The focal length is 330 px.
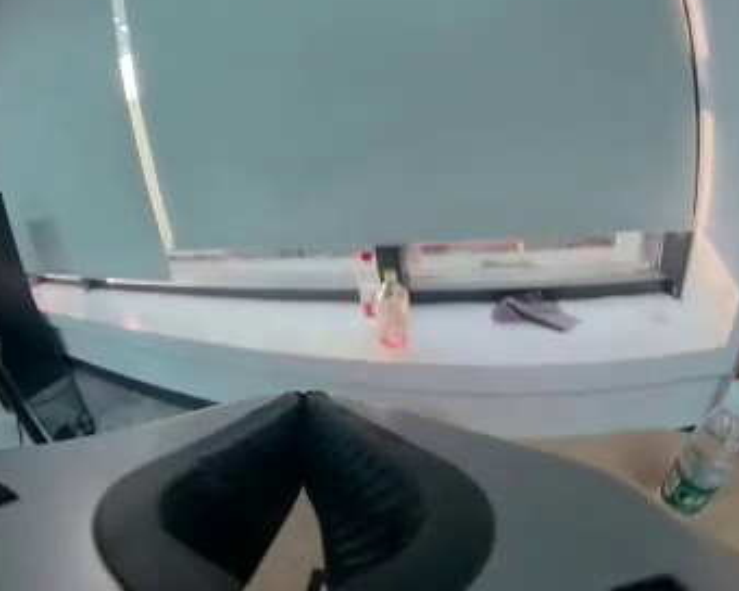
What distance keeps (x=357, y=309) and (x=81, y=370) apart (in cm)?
165.9

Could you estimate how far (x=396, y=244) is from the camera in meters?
1.038

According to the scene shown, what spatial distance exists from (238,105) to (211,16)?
1.105 ft

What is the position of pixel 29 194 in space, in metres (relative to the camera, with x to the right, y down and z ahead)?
(-2.035, -0.522, 1.283)

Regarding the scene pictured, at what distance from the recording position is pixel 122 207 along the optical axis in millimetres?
1179

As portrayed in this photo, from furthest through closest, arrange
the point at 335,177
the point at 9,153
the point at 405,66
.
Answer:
the point at 9,153 → the point at 335,177 → the point at 405,66

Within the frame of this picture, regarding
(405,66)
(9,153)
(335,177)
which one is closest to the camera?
(405,66)

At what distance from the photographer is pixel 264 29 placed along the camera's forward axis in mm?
772

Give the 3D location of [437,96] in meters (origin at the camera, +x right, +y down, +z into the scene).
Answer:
(0.209, -0.539, 0.816)

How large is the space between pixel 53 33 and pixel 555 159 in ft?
7.238

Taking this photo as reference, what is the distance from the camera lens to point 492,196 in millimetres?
925

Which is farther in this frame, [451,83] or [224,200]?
[224,200]

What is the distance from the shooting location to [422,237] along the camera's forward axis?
39.93 inches

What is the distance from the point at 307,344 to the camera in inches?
40.40

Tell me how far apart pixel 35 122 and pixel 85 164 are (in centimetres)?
53.6

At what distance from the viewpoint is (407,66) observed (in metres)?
0.785

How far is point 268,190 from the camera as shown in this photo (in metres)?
1.026

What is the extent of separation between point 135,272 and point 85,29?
3.884 ft

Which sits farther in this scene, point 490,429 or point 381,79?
point 490,429

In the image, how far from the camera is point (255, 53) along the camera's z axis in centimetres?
81.2

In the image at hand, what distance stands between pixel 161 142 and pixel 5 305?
1.185 metres

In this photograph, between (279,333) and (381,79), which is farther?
(279,333)

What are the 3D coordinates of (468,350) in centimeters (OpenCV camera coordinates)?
(27.9, 15.9, 95.4)
